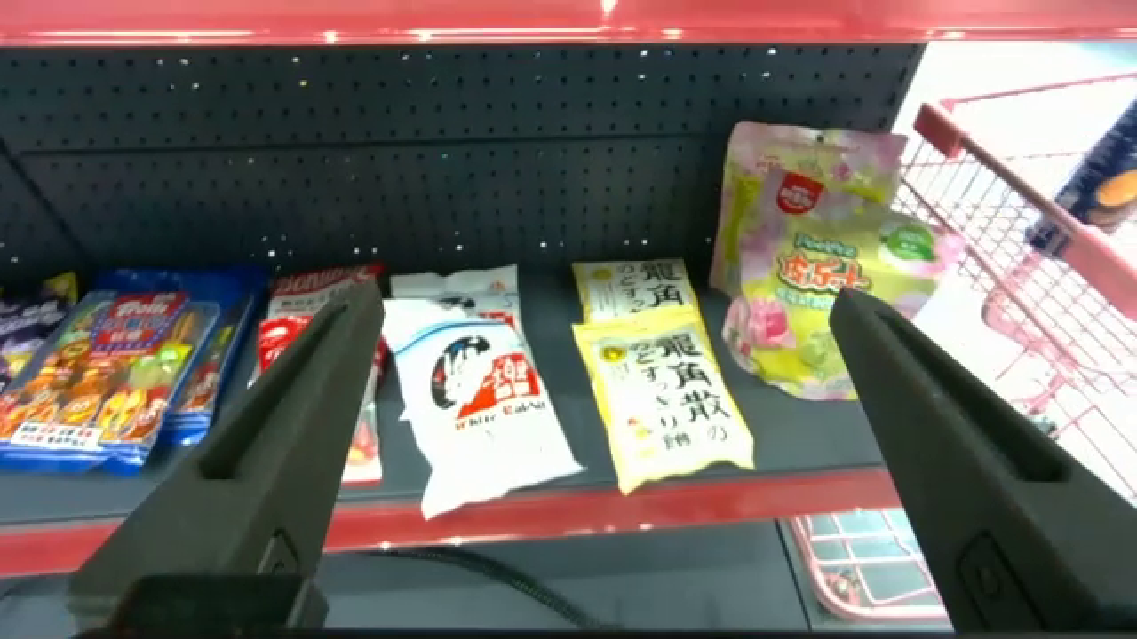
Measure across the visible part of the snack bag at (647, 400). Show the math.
True size ≈ 11.7 cm
Opposite edges: (601, 414), (720, 379)
Size in pixels = √((720 - 601)² + (414 - 379)²) = 124 px
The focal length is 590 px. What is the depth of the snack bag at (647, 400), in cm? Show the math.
Depth = focal length · true size / size in pixels = 590 · 11.7 / 124 = 55.7 cm
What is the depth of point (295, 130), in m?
0.543
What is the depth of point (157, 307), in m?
0.588
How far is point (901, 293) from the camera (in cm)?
47.3
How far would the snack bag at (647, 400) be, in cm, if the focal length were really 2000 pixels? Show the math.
Depth = focal length · true size / size in pixels = 2000 · 11.7 / 124 = 188.7 cm
